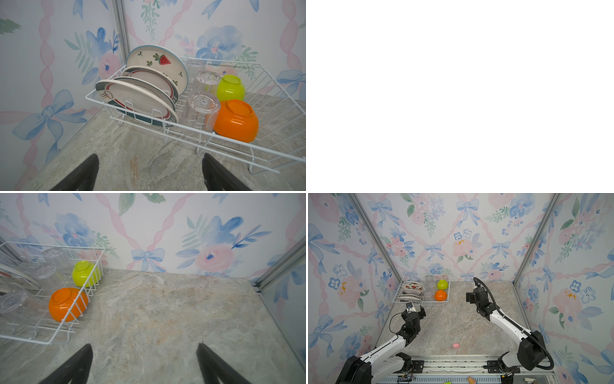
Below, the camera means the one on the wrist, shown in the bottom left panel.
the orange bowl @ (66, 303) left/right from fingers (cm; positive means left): 23.3
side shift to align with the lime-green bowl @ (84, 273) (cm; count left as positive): 22.0
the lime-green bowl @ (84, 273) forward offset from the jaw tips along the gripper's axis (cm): 32.6
